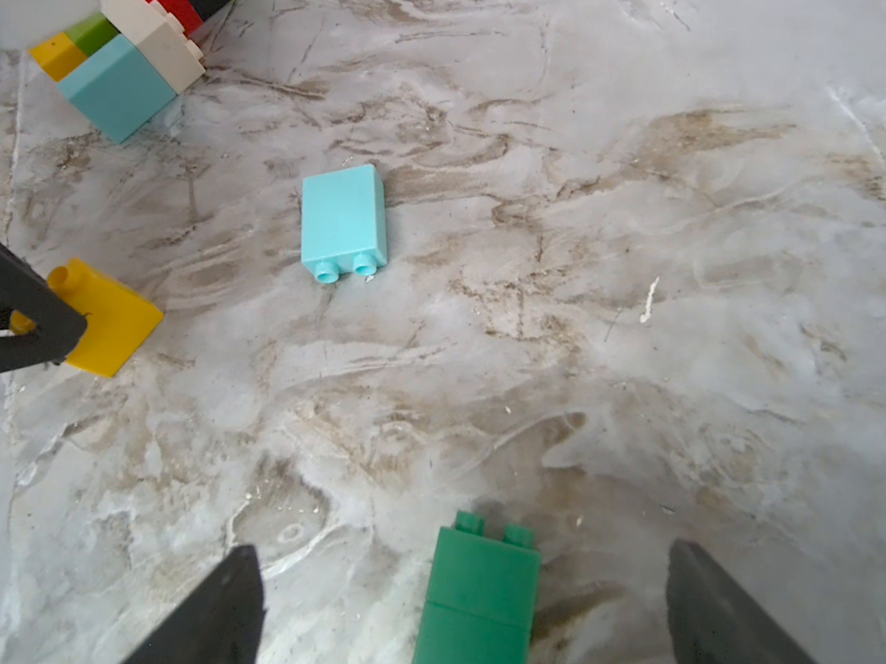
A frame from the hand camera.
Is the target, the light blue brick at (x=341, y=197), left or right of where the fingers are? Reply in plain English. Left, no doubt.
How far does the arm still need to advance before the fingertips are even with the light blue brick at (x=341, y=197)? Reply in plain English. That'd be 14.2 cm.
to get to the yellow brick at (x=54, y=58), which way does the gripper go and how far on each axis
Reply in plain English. Approximately 20.3 cm to the left, 6.4 cm up and 20.5 cm forward.
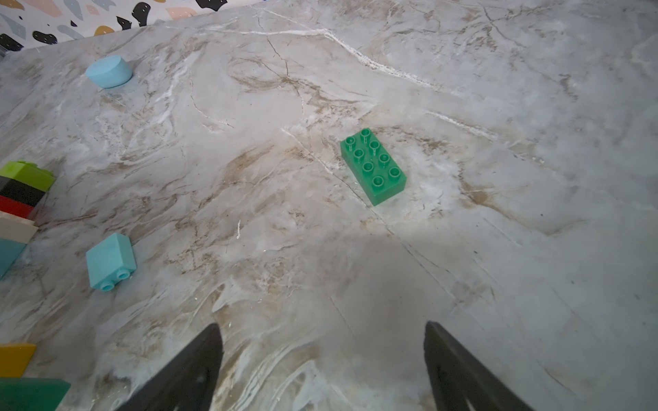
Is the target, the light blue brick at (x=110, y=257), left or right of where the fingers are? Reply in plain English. Left, no doubt.
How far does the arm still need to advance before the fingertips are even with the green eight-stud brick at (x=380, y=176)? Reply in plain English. That'd be 11.9 cm.
